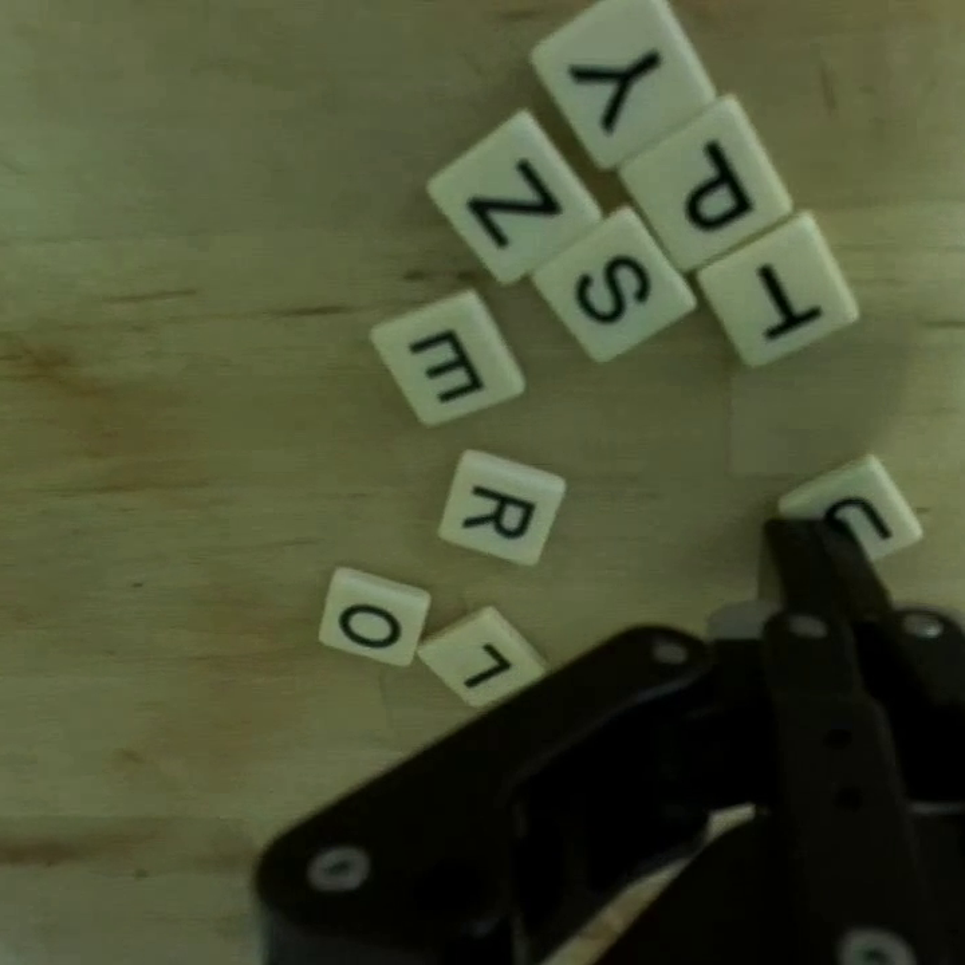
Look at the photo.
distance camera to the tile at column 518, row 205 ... 14.1 cm
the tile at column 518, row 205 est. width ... 1.9 cm
